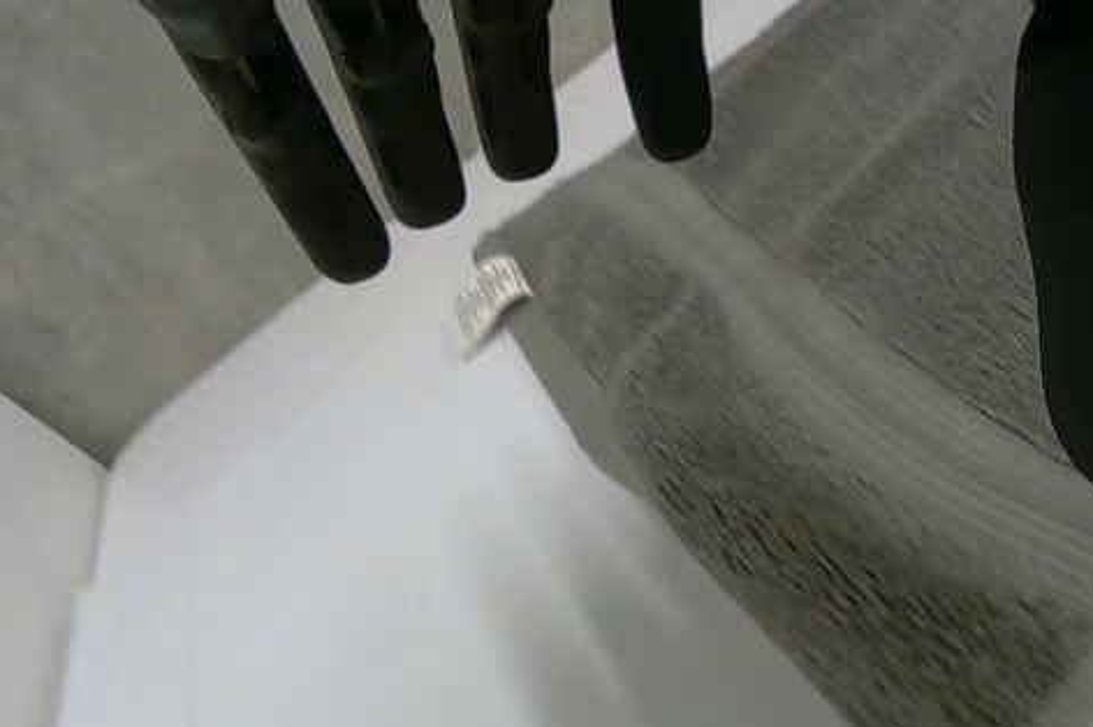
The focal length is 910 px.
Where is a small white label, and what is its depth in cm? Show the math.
Location: (501, 285)
Edges: (457, 327), (518, 267)
Size in the image = √((518 − 457)² + (327 − 267)²) = 86 px
True size ≈ 4.3 cm
Depth = focal length × true size / size in the image = 910 × 4.3 / 86 = 45.5 cm
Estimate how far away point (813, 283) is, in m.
0.319
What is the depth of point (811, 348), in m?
0.297
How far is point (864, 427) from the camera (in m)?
0.262
